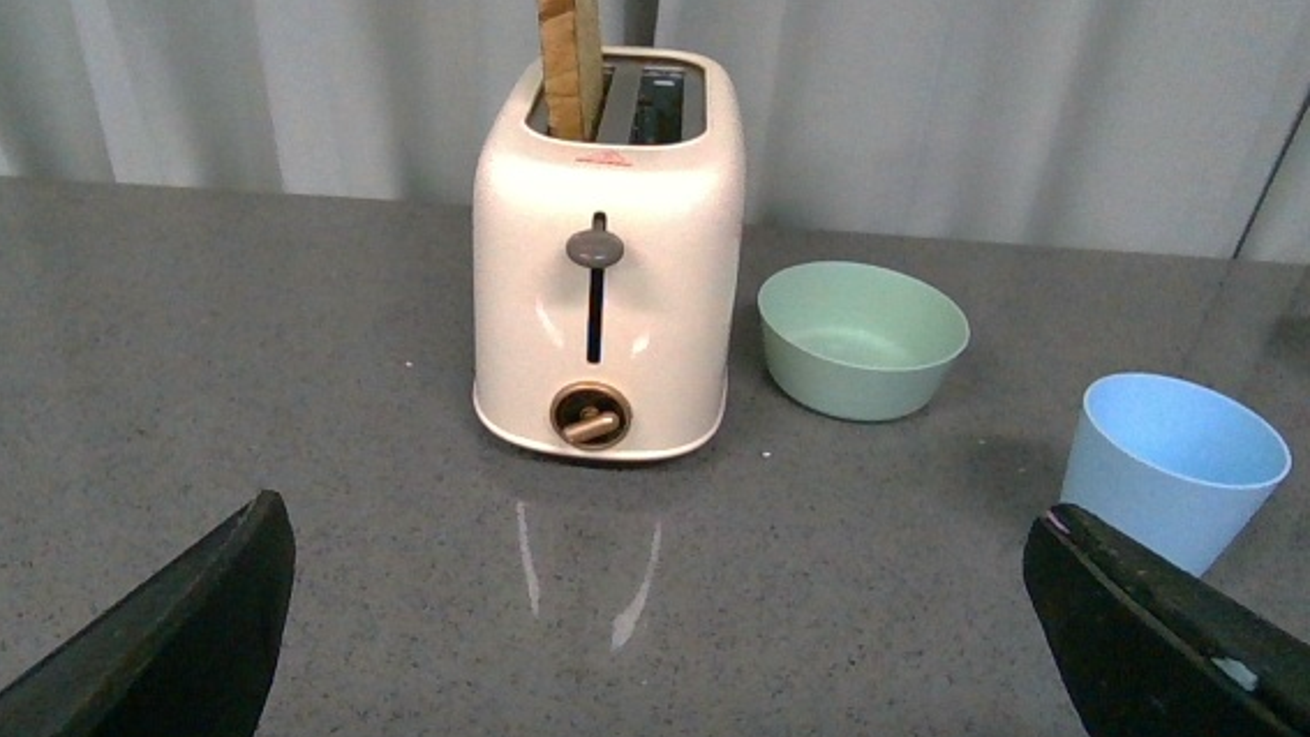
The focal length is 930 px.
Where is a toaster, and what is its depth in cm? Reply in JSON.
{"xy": [608, 236], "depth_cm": 38.7}
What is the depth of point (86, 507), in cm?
44.7
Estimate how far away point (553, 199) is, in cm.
39.8
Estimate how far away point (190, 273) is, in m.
0.653
